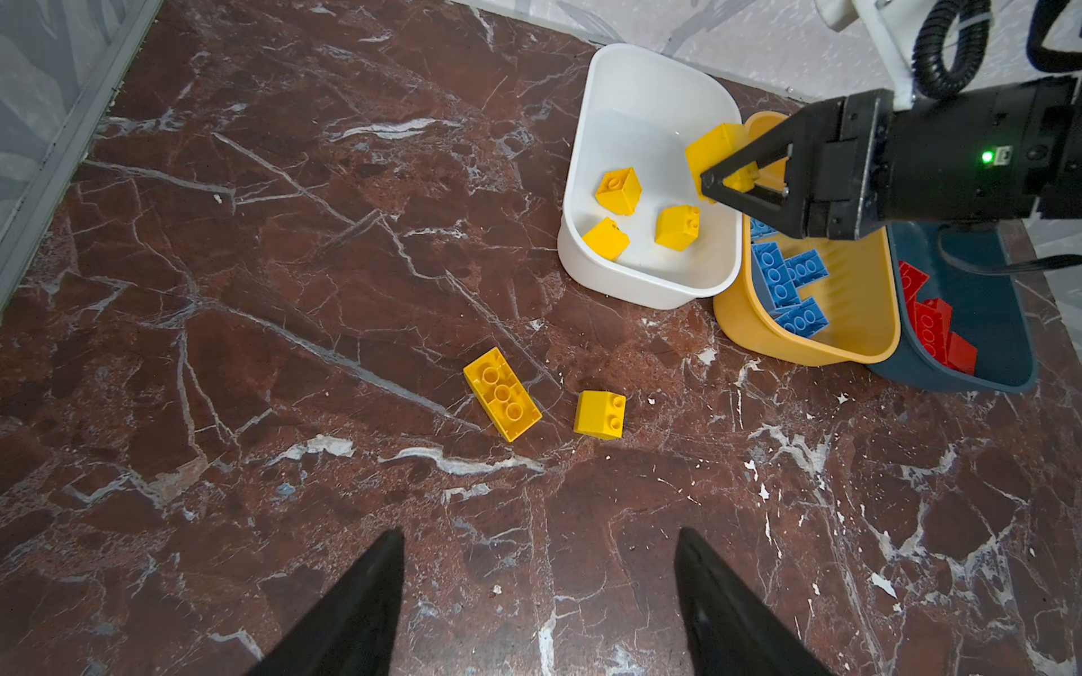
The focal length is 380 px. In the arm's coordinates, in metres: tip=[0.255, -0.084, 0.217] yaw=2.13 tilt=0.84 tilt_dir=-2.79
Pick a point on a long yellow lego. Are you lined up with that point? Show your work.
Long yellow lego: at (503, 394)
Spot straight below the gripper: (473, 511)
Offset right in the image ≈ 0.018 m
Offset up in the image ≈ 0.080 m
Image right, in the arm's axes = (cos(yaw), sin(yaw)) = (cos(2.13), sin(2.13)) = (-0.531, 0.848)
Image up, in the arm's axes = (-sin(yaw), cos(yaw)) = (-0.848, -0.531)
Move = offset right × image right + offset up × image up = 0.018 × (-0.531, 0.848) + 0.080 × (-0.848, -0.531) = (-0.077, -0.027) m
New position = tip + move = (0.255, -0.084) + (-0.077, -0.027) = (0.178, -0.111) m
Length of the move = √((-0.077)² + (-0.027)²) = 0.082 m
Lined up (within 0.02 m)? 0.082 ≥ 0.02, so no
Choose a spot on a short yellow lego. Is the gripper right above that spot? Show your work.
Short yellow lego: at (598, 413)
Spot straight below the gripper: (473, 511)
Offset right in the image ≈ 0.095 m
Offset up in the image ≈ 0.067 m
Image right, in the arm's axes = (cos(yaw), sin(yaw)) = (cos(2.13), sin(2.13)) = (-0.531, 0.848)
Image up, in the arm's axes = (-sin(yaw), cos(yaw)) = (-0.848, -0.531)
Move = offset right × image right + offset up × image up = 0.095 × (-0.531, 0.848) + 0.067 × (-0.848, -0.531) = (-0.107, 0.045) m
New position = tip + move = (0.255, -0.084) + (-0.107, 0.045) = (0.148, -0.039) m
Length of the move = √((-0.107)² + 0.045²) = 0.116 m
Lined up (within 0.02 m)? 0.116 ≥ 0.02, so no
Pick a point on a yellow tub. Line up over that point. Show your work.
Yellow tub: at (819, 346)
Spot straight below the gripper: (473, 511)
Offset right in the image ≈ 0.280 m
Offset up in the image ≈ 0.118 m
Image right, in the arm's axes = (cos(yaw), sin(yaw)) = (cos(2.13), sin(2.13)) = (-0.531, 0.848)
Image up, in the arm's axes = (-sin(yaw), cos(yaw)) = (-0.848, -0.531)
Move = offset right × image right + offset up × image up = 0.280 × (-0.531, 0.848) + 0.118 × (-0.848, -0.531) = (-0.249, 0.175) m
New position = tip + move = (0.255, -0.084) + (-0.249, 0.175) = (0.006, 0.091) m
Length of the move = √((-0.249)² + 0.175²) = 0.304 m
Lined up to begin with (within 0.02 m)? 0.304 ≥ 0.02, so no
